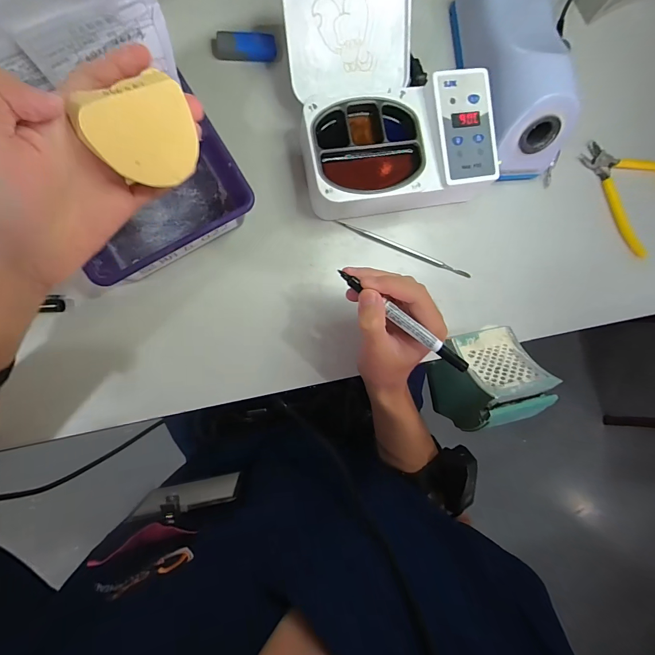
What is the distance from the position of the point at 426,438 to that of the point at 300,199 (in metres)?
0.30

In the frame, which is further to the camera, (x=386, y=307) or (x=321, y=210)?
(x=321, y=210)

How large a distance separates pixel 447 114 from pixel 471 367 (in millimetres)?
259

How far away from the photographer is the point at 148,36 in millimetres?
289

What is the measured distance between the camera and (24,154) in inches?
7.45

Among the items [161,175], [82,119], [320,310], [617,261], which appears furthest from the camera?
[617,261]

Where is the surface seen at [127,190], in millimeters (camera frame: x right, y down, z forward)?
(-144, -99, 253)

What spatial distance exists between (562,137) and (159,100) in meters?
0.39

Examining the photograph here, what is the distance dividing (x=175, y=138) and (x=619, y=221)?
1.813 ft

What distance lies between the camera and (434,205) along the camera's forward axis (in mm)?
390

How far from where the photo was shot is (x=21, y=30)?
25.1cm

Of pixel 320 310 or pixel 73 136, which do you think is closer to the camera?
pixel 73 136

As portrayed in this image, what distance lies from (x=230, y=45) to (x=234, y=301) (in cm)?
26.9

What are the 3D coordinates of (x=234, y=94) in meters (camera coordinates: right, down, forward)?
(-0.102, -0.255, 0.386)

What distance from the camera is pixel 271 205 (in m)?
0.39

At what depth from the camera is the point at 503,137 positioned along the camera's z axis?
14.52 inches

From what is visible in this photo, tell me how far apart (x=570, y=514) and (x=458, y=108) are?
79.51 inches

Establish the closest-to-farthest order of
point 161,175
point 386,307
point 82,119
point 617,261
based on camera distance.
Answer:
1. point 82,119
2. point 161,175
3. point 386,307
4. point 617,261

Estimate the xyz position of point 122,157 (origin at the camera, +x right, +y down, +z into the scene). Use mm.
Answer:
(-131, -109, 225)

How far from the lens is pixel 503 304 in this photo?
104.0 cm

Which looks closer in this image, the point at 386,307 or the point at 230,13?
the point at 386,307

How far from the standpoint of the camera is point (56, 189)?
8.06 inches

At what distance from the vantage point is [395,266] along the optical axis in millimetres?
405
